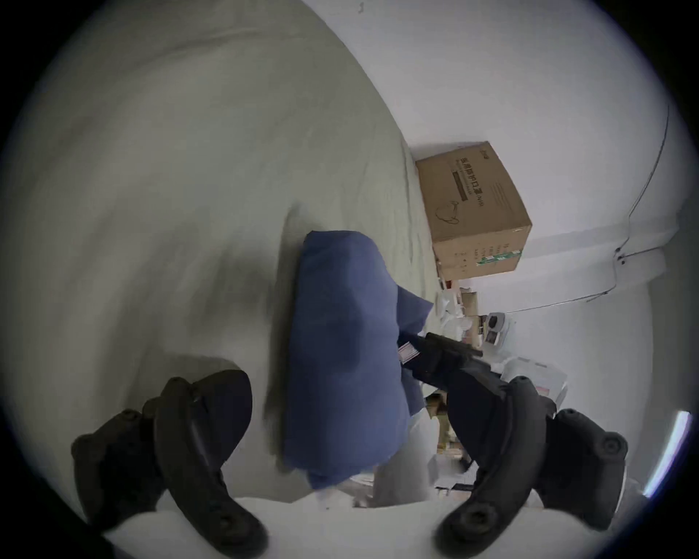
> Let me know the depth of the spot at x=519, y=257.
About 89.7 cm.
> Let me know the depth of the spot at x=508, y=231.
About 71.5 cm.
> Let me know the depth of the spot at x=521, y=323.
About 230.4 cm.
> Let me know the depth of the spot at x=449, y=268.
About 109.7 cm.
> Let me know the depth of the spot at x=265, y=167.
About 12.6 cm.
> Let me know the depth of the spot at x=354, y=229.
About 22.7 cm.
> I want to know how far the spot at x=459, y=144 is from the camera.
About 92.3 cm.
